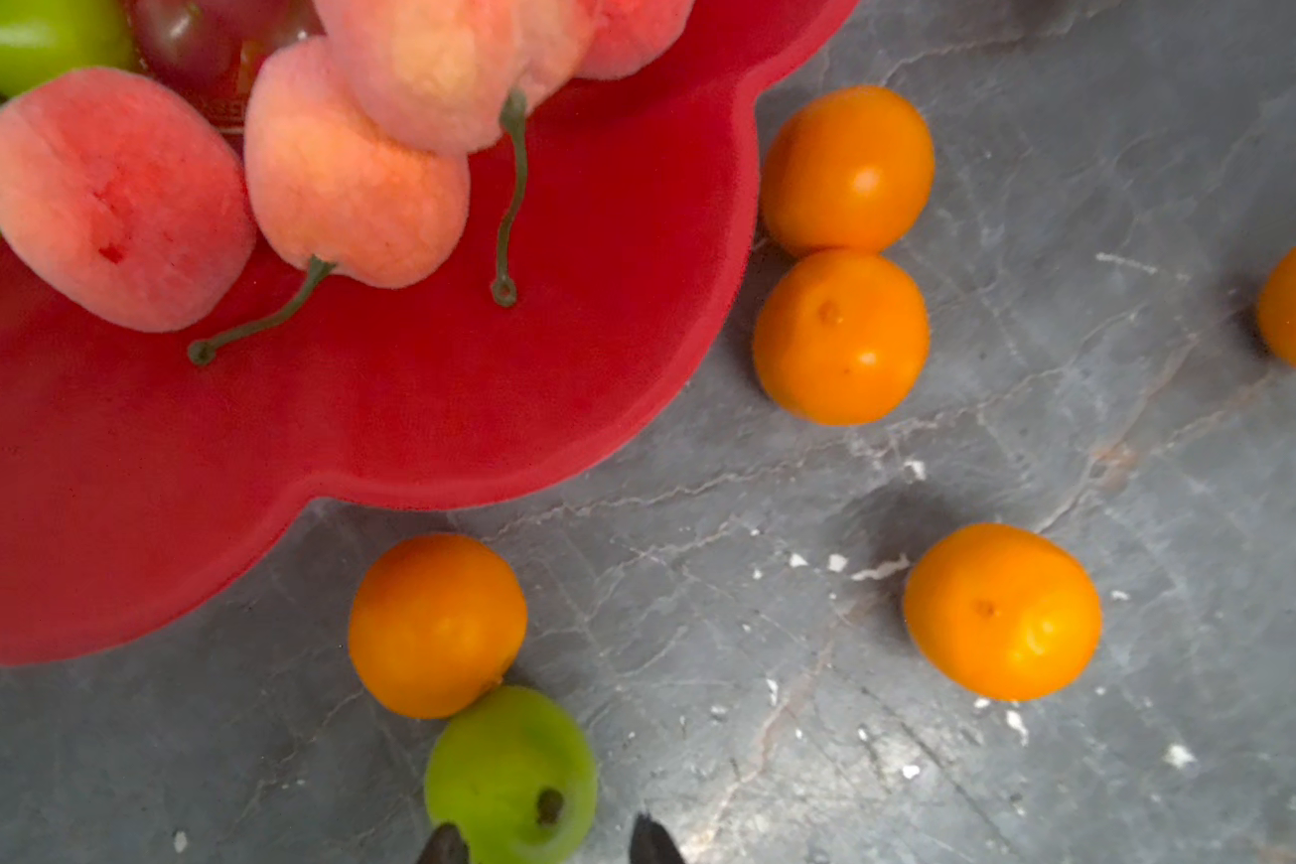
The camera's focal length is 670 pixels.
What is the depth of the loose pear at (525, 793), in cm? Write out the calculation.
Real size ≈ 3.0 cm
Edge pixels: (452, 718), (578, 847)
Apparent size = √((578 − 452)² + (847 − 718)²) = 180 px
Depth = focal length × real size ÷ apparent size = 670 × 3.0 ÷ 180 = 11.2 cm
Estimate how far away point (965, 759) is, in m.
0.148
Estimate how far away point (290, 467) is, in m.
0.101
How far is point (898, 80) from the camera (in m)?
0.161
